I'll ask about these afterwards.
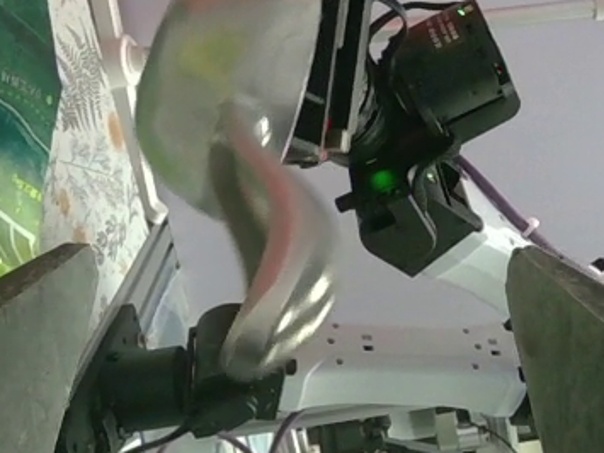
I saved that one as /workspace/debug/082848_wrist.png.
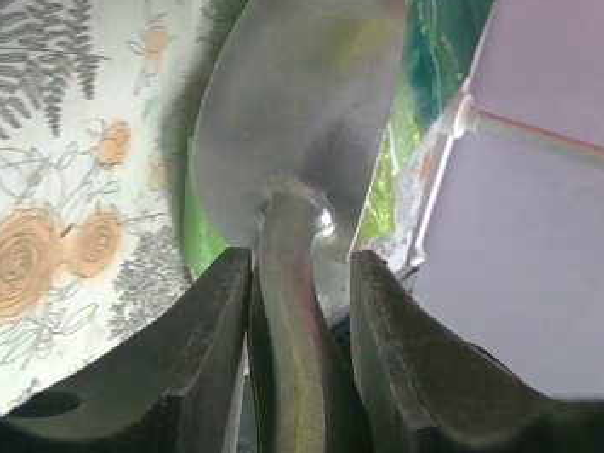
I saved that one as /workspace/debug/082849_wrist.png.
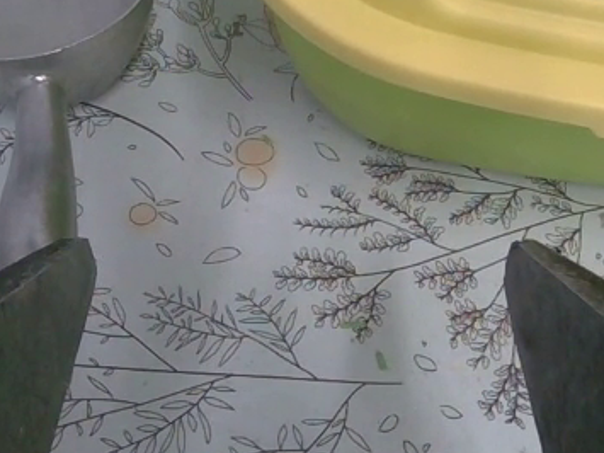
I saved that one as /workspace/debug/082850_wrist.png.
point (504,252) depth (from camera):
23.5 centimetres
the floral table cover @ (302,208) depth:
23.9 centimetres
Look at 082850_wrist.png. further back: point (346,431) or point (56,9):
point (56,9)
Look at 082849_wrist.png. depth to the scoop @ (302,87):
15.6 centimetres
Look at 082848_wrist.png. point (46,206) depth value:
55.2 centimetres
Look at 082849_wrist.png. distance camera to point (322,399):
10.9 centimetres
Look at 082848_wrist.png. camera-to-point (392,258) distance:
45.3 centimetres
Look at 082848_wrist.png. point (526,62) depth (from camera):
80.1 centimetres
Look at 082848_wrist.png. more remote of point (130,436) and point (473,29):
point (130,436)
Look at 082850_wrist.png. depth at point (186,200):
23.8 centimetres
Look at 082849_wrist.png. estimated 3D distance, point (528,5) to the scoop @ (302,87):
76.4 centimetres
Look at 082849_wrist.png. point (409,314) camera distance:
10.5 centimetres
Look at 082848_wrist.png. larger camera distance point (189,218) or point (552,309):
point (189,218)
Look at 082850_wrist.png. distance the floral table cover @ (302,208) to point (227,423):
7.1 centimetres
